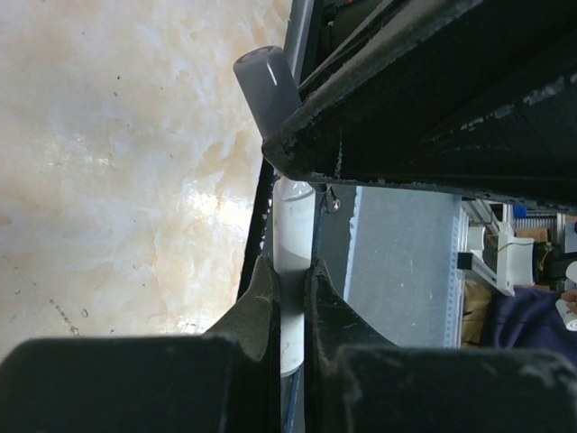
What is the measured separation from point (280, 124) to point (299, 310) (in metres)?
0.04

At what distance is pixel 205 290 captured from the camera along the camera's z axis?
0.22 metres

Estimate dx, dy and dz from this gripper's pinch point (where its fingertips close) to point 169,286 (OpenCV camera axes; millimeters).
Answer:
(-64, 17, 55)

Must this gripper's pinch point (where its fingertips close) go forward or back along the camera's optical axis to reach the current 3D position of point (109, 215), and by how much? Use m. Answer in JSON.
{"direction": "forward", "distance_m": 0.029}

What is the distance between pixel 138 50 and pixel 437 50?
16.5 cm

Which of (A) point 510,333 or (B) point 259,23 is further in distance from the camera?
(A) point 510,333

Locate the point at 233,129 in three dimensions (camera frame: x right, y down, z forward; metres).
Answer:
(-0.034, -0.054, 0.242)

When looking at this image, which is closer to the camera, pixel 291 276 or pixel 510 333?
pixel 291 276

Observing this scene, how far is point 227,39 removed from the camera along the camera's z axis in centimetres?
23.8

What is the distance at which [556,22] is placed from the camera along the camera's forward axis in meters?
0.06

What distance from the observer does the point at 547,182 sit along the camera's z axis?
0.08m

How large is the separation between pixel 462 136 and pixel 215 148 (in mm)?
172

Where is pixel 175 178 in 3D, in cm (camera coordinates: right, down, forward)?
(-6.0, -2.0, 20.7)

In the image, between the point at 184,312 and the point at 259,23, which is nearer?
the point at 184,312

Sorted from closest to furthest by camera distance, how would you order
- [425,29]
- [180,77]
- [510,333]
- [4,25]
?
[425,29], [4,25], [180,77], [510,333]

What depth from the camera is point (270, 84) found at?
3.62 inches

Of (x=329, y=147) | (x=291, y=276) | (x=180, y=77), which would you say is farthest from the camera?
(x=180, y=77)

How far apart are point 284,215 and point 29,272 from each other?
110mm

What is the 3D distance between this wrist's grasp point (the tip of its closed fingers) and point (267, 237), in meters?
0.12

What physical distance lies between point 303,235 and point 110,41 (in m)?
0.14

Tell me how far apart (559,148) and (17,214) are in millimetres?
173

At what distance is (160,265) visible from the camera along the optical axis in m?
0.20

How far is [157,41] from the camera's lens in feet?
0.65

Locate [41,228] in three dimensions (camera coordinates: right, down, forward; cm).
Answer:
(-9.8, 0.5, 15.5)

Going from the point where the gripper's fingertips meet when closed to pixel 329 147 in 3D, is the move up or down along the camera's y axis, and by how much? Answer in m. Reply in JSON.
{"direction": "up", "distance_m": 0.035}

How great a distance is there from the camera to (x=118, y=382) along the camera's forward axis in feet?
0.10

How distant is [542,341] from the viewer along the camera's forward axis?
2.989ft
